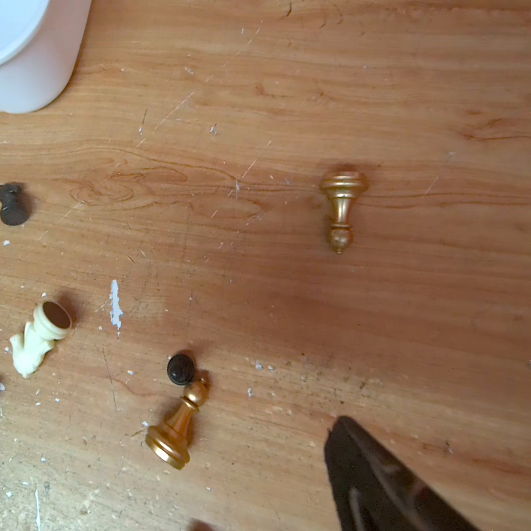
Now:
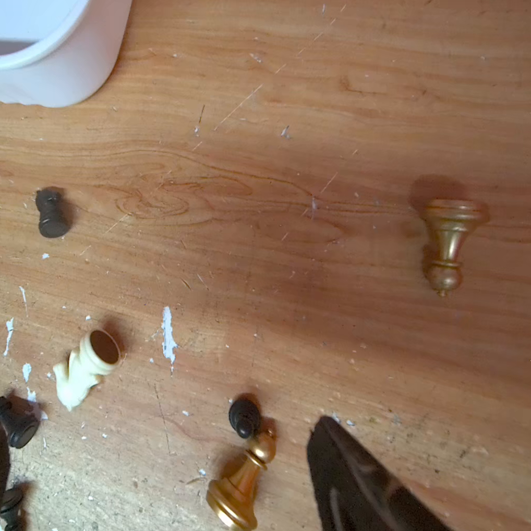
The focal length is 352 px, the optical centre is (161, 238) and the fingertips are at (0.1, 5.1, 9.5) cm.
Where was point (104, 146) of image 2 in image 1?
[61, 146]
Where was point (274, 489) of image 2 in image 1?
[208, 433]
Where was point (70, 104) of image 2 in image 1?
[31, 110]
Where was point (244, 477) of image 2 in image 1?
[179, 418]
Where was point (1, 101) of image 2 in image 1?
out of view
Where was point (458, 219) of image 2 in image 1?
[345, 186]
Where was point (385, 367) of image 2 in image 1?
[297, 318]
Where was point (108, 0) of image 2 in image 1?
[63, 16]
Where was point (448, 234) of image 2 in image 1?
[340, 201]
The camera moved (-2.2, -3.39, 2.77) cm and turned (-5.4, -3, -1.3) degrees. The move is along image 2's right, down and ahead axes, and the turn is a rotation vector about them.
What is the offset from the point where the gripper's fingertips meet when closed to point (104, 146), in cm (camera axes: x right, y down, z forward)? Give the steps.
In image 1: (61, 146)
Lens distortion: small
With the camera's turn undone = (61, 146) rotated by (5.4, 3, 1.3) degrees = (81, 109)
Parallax in y = 109 - 146 = -37 px
Pixels from centre = 109 - 238 = -129 px
Depth = (focal length * move down - pixels from centre * move ahead) / parallax = (352 * (-3.39) - (-129) * 2.77) / (-37) = (-1193.28 - (-357.33)) / (-37) = -835.95 / (-37) = 22.6 cm
Right of the camera: about -3.6 cm
Down from the camera: about -5.4 cm
Offset = (right, down, depth) - fingertips = (-3.6, -5.4, 22.6) - (0.1, 5.1, 9.5) = (-3.7, -10.5, 13.1) cm
If I closed now, would that point be between the fingertips? no
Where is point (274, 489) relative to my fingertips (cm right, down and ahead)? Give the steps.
In image 1: (208, 433)
Lens distortion: small
With the camera's turn undone = (208, 433) rotated by (5.4, 3, 1.3) degrees = (220, 394)
Parallax in y = 394 - 489 = -95 px
Pixels from centre = 394 - 238 = 156 px
Depth = (focal length * move down - pixels from centre * move ahead) / parallax = (352 * (-3.39) - 156 * 2.77) / (-95) = (-1193.28 - 432.12) / (-95) = -1625.4 / (-95) = 17.1 cm
Right of the camera: about 5.5 cm
Down from the camera: about 11.4 cm
Offset = (right, down, depth) - fingertips = (5.5, 11.4, 17.1) - (0.1, 5.1, 9.5) = (5.4, 6.3, 7.6) cm
If I closed now, would that point be between the fingertips? no
